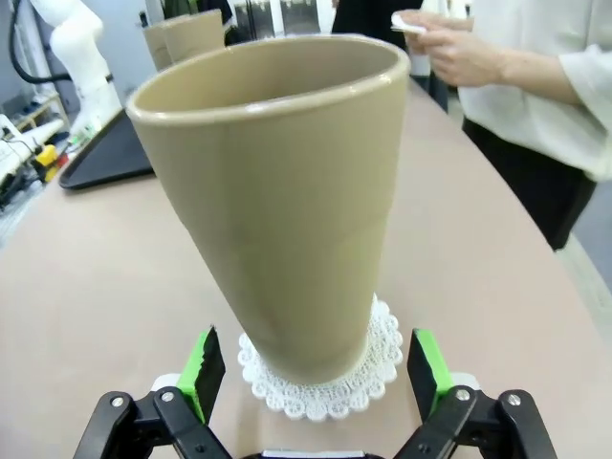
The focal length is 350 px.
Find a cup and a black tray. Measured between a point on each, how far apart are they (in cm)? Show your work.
Cup: at (269, 138), depth: about 6.8 cm
Black tray: at (113, 157), depth: about 43.9 cm
Gap across the image: about 29.4 cm
Depth gap = 43.9 - 6.8 = 37.1 cm
Distance = sqrt(gap across the image^2 + depth gap^2) = sqrt(29.4^2 + 37.1^2) = 47.3 cm
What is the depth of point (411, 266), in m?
0.236
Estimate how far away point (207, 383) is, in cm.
11.4
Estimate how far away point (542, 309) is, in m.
0.193
